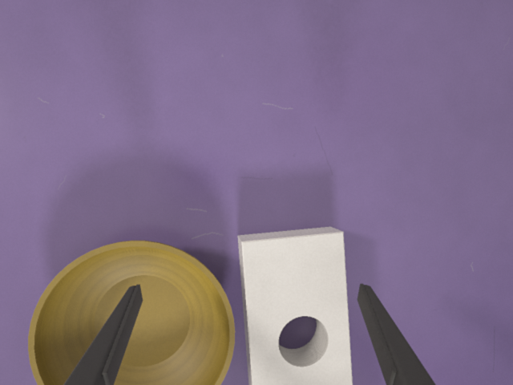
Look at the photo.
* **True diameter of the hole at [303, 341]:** 2.3 centimetres
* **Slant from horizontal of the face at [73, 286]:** 48 deg
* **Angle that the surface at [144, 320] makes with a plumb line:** 90 deg
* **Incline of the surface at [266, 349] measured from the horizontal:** 0 deg
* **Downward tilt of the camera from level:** 81 deg
